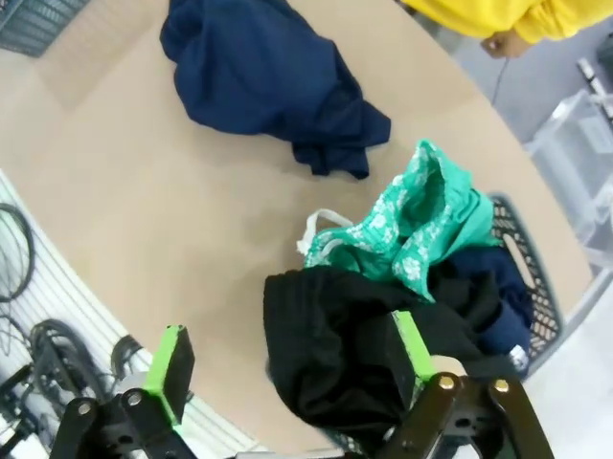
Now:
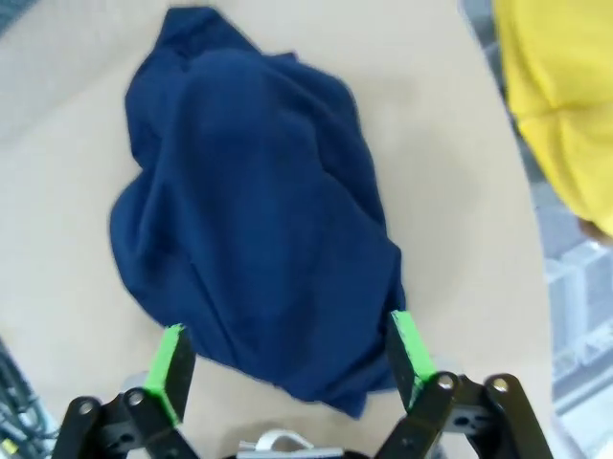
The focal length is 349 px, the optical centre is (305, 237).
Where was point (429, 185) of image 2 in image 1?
[341, 23]
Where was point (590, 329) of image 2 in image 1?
[590, 193]
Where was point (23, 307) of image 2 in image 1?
[99, 223]
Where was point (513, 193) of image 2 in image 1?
[393, 12]
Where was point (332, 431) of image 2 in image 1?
[362, 207]
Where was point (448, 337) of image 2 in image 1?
[401, 102]
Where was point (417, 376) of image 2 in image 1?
on the gripper
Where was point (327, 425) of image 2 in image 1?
[355, 202]
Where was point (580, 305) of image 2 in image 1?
[569, 173]
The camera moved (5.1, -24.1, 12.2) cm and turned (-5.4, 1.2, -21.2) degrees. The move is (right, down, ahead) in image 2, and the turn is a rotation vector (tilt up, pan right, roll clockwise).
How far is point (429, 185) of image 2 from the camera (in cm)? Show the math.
Match in image 1: (341, 23)
Lens distortion: too large to triangulate
Estimated depth ≈ 24.7 cm
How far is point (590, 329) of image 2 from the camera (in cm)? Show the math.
Match in image 1: (590, 193)
Lens distortion: too large to triangulate
Estimated depth ≈ 115.0 cm
